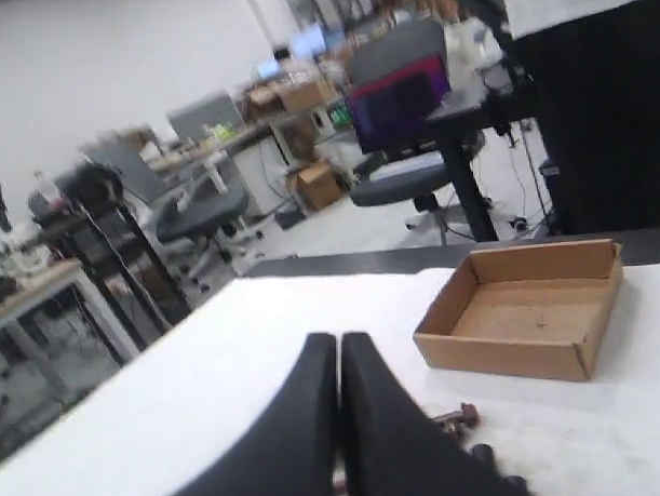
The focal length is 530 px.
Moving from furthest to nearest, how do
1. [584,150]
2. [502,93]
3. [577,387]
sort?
[584,150]
[502,93]
[577,387]

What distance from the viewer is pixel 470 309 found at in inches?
22.87

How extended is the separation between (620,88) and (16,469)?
1.34 metres

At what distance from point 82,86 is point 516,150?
3.11m

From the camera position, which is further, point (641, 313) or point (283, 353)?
point (283, 353)

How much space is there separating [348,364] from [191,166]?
3636mm

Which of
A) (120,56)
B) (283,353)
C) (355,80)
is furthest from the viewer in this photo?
(120,56)

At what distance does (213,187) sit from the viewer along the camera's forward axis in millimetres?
3690

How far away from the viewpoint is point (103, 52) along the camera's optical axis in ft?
13.22

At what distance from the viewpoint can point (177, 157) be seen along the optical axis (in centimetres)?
374.0

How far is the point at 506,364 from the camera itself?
465mm

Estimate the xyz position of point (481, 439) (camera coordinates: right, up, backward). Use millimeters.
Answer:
(120, -151, -426)

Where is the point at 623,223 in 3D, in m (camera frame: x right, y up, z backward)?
(0.935, 0.080, -1.682)

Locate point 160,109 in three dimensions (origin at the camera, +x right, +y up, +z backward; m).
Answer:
(-1.375, 1.123, -4.284)

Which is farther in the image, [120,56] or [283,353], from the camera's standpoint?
[120,56]

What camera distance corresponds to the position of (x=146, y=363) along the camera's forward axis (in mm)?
840

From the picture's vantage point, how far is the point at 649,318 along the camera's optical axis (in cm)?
45.6

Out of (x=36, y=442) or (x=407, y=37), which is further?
(x=407, y=37)

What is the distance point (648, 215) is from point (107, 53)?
3.88 meters

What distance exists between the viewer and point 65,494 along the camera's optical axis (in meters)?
0.61

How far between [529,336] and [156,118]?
4.23 metres

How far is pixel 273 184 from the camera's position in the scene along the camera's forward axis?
13.267 feet

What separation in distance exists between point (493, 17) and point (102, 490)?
1.23 meters
